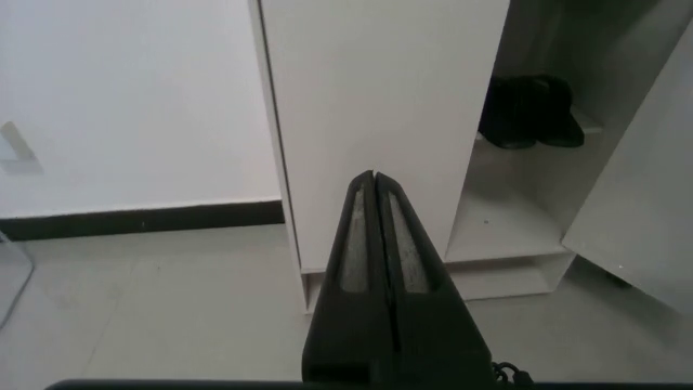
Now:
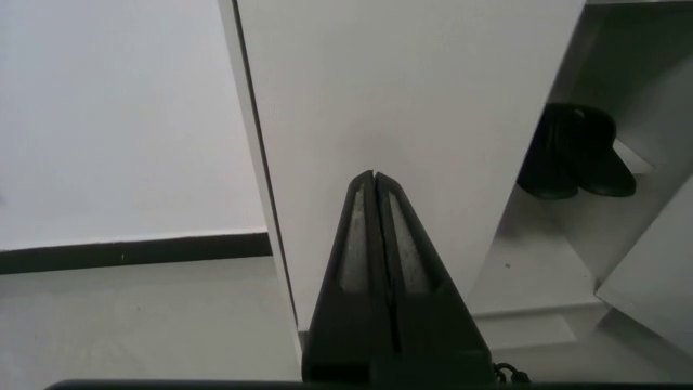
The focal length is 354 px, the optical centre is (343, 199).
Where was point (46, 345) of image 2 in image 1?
[80, 297]
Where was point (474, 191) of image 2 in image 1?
[448, 137]
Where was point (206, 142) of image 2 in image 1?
[222, 115]
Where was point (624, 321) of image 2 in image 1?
[591, 274]
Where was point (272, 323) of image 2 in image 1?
[279, 278]
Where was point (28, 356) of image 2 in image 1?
[66, 306]
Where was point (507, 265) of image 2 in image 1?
[485, 221]
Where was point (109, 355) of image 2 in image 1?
[137, 305]
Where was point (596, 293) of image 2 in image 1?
[561, 242]
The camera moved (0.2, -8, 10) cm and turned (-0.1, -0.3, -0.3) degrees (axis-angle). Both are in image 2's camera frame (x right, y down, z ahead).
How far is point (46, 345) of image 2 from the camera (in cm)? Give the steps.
In image 1: (80, 297)
Lens distortion: small
With the camera's turn undone = (80, 297) rotated by (0.1, 0.3, 0.3) degrees = (82, 295)
Parallax in y = 295 − 345 = -50 px
Pixels from centre = 295 − 199 = 96 px
Depth = (focal length × move down − pixels from centre × move ahead) / parallax = (354 × (-8) − 96 × 10) / (-50) = (-2832 − 960) / (-50) = -3792 / (-50) = 75.8 cm
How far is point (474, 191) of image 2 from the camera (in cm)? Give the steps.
In image 1: (448, 137)
Lens distortion: small
With the camera's turn undone = (448, 137) rotated by (0.1, 0.3, 0.3) degrees = (450, 137)
Parallax in y = 137 − 191 = -54 px
Pixels from centre = 137 − 199 = -62 px
Depth = (focal length × move down − pixels from centre × move ahead) / parallax = (354 × (-8) − (-62) × 10) / (-54) = (-2832 − (-620)) / (-54) = -2212 / (-54) = 41.0 cm
